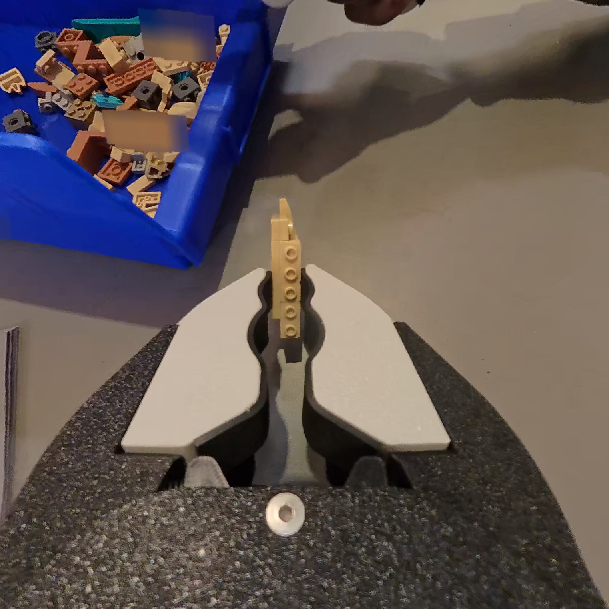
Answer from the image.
[INFO] the tan brick strip located at (289, 276) depth (from camera): 4.9in
[INFO] viewer distance to the grey worktop located at (487, 284): 6.7in
[INFO] how much farther the surface at (4, 460) is than the surface at (474, 404): 2.7in
[INFO] the tan brick strip located at (289, 276)–the grey worktop located at (487, 284) distance: 4.3in
[INFO] the surface at (427, 351) distance from the surface at (439, 456): 1.1in
[INFO] the surface at (540, 416) z distance from camera: 5.9in
[INFO] the surface at (439, 456) depth: 2.5in
